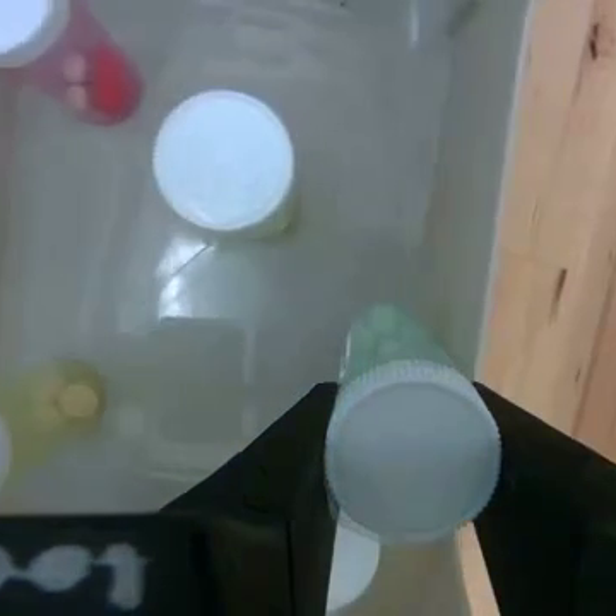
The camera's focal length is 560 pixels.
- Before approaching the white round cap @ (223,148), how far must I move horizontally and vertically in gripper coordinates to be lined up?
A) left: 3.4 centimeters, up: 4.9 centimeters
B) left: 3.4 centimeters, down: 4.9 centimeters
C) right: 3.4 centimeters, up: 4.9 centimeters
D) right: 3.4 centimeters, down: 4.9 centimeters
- A) left: 3.4 centimeters, up: 4.9 centimeters
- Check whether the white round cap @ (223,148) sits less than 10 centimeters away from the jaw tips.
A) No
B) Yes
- B) Yes
